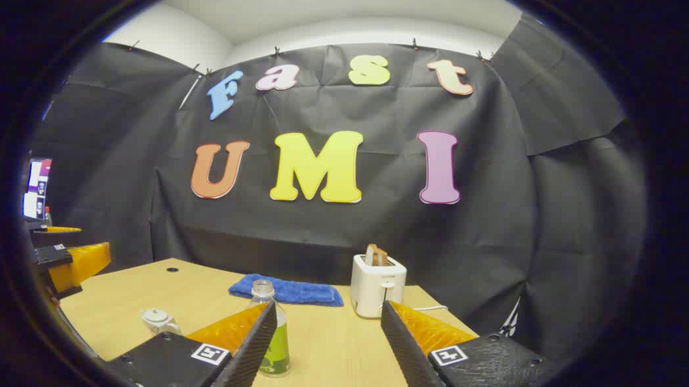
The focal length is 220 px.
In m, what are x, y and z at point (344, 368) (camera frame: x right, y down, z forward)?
(0.007, 0.353, 0.253)

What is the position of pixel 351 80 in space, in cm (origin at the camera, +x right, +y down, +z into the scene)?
(4.0, -63.3, 90.4)

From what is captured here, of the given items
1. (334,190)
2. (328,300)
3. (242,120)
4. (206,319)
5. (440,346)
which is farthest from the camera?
(242,120)

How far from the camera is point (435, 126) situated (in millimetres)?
750

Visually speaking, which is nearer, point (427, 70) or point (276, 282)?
point (276, 282)

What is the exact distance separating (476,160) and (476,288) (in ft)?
1.789

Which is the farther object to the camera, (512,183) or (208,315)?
(512,183)

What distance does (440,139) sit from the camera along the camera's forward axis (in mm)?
718

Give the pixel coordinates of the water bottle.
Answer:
(278,340)

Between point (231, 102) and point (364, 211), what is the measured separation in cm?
102.6

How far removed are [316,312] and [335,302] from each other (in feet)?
0.245

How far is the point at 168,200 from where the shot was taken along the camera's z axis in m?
0.849

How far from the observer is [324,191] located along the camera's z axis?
2.571ft

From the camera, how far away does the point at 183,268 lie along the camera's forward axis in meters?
0.683

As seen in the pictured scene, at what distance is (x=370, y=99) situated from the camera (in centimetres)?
85.1

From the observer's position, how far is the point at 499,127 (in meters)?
0.678

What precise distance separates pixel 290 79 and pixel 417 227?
1.026 metres

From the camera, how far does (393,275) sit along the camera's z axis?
0.472 metres
